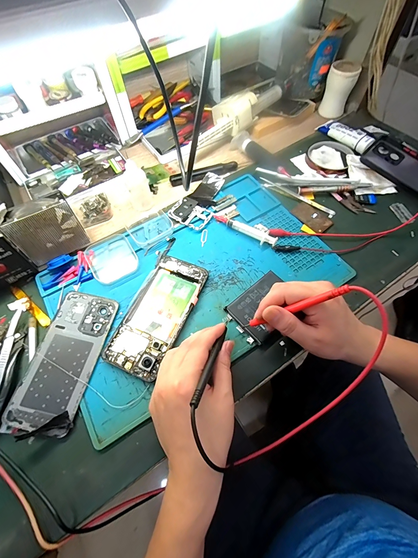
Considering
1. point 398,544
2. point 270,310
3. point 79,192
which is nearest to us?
point 270,310

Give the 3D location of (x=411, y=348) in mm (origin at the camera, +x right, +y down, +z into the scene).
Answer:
(227, 78, 291)

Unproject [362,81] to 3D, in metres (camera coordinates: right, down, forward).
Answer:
(0.291, -0.374, 0.493)

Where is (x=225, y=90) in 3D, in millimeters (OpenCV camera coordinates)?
(42, -461, 635)

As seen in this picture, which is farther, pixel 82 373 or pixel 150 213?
pixel 150 213

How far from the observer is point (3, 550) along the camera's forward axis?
23.2cm

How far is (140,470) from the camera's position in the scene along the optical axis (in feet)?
0.857

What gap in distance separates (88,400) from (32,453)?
66 millimetres

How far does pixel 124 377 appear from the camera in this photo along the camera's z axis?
0.986ft

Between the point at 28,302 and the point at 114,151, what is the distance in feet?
1.051

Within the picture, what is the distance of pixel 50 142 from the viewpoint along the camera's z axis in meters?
0.511

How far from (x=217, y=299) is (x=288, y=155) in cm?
31.7

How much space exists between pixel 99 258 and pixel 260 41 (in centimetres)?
64.2

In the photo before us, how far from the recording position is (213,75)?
520 mm

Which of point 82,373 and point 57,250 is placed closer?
point 82,373

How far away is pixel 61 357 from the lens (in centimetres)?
30.7

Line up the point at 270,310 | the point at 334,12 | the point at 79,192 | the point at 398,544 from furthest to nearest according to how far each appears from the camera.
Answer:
the point at 334,12
the point at 79,192
the point at 398,544
the point at 270,310

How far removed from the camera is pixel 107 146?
1.599 feet

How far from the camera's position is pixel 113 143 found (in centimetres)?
49.4

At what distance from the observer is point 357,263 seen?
362 millimetres

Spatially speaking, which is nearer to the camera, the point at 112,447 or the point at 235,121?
the point at 112,447

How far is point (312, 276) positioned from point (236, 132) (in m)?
0.314

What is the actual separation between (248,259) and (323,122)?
380 mm
